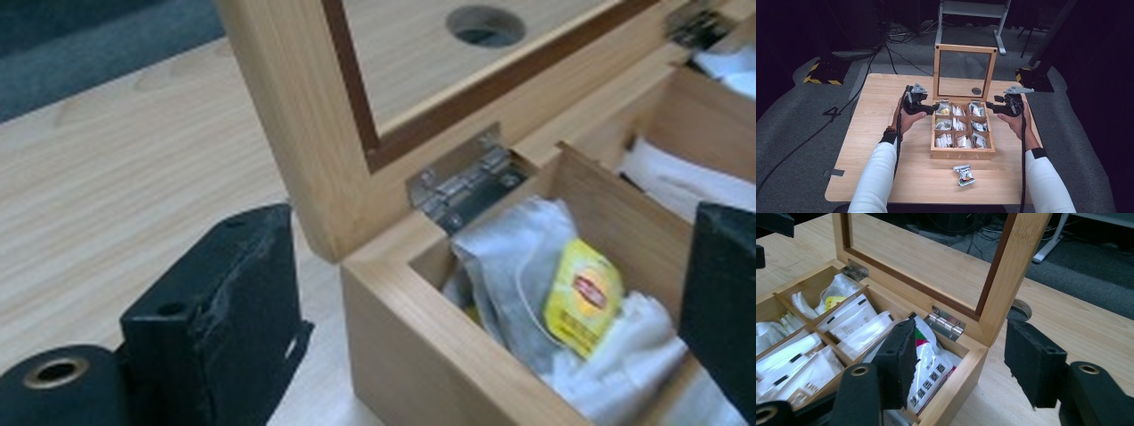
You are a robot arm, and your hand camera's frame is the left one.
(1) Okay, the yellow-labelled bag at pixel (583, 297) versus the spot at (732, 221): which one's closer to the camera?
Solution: The nearer one is the spot at (732, 221).
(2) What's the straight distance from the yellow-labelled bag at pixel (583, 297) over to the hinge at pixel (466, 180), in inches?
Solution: My estimate is 1.9 in.
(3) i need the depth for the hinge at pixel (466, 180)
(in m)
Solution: It's roughly 0.171 m from the lens.
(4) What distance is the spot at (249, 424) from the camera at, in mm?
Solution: Maybe 83 mm.
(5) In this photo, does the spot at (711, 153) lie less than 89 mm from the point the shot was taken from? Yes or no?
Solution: No
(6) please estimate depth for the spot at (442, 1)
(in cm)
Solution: I'd estimate 38.9 cm.
